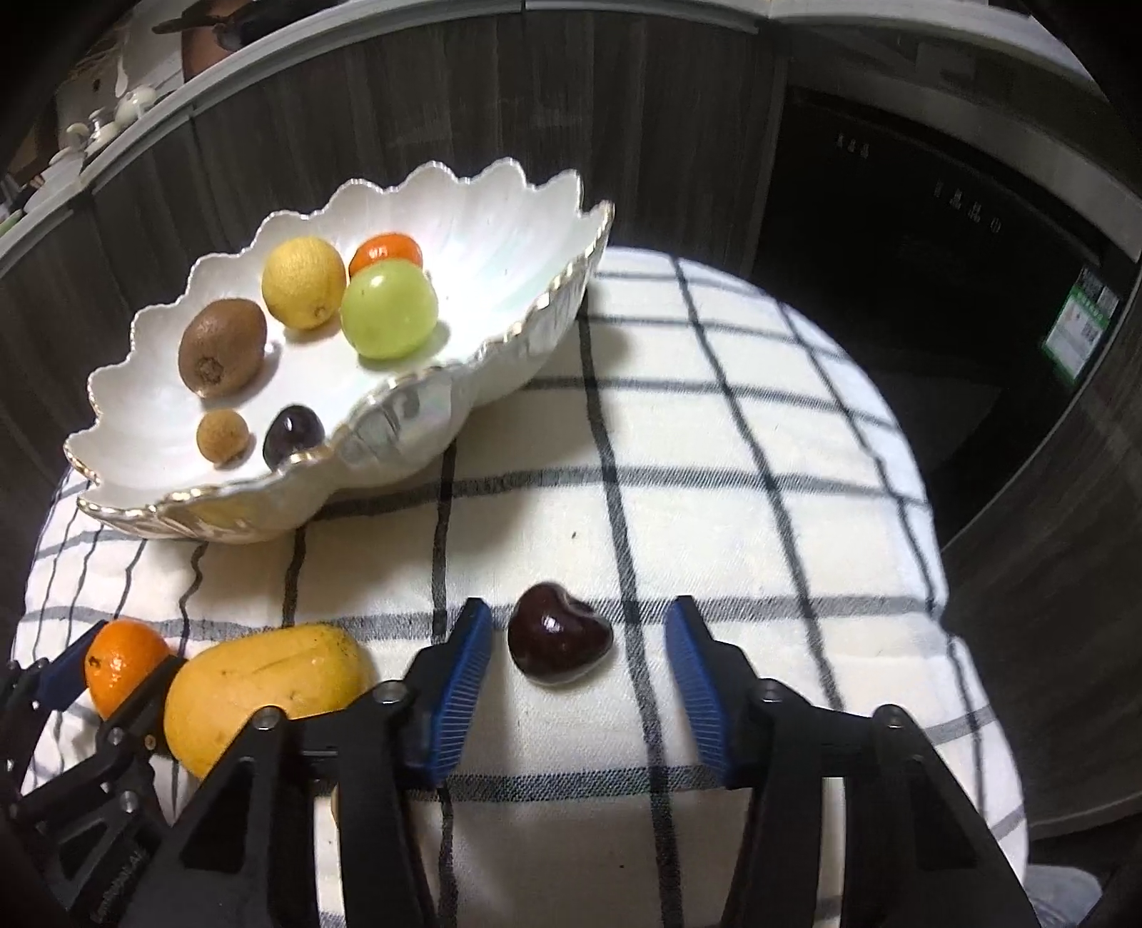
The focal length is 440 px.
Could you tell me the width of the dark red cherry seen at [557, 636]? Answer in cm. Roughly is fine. I'd estimate 3cm.
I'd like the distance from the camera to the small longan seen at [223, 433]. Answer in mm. About 148mm.
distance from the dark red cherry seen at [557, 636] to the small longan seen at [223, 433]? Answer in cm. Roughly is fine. Looks like 17cm.
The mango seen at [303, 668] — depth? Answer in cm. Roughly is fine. Depth: 10cm.
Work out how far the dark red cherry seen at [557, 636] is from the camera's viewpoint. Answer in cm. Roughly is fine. 11cm or so.
